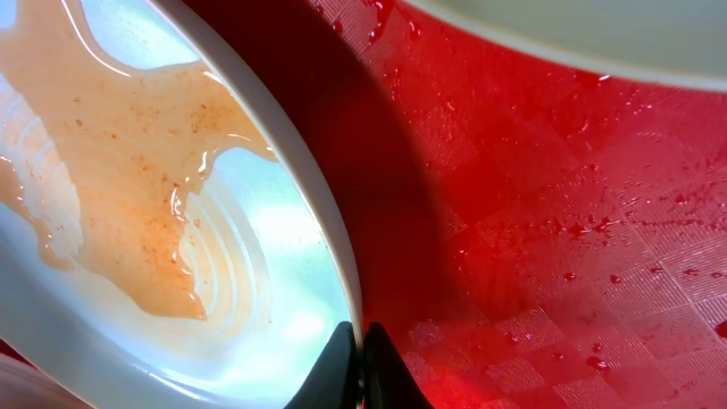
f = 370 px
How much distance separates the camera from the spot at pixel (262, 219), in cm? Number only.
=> 9.4
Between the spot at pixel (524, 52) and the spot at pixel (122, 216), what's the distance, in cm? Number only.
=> 11.6
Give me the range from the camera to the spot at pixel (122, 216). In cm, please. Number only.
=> 11.1
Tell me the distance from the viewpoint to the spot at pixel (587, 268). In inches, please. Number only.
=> 3.1
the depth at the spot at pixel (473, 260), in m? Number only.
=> 0.087
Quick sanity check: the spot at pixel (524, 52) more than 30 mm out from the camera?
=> Yes
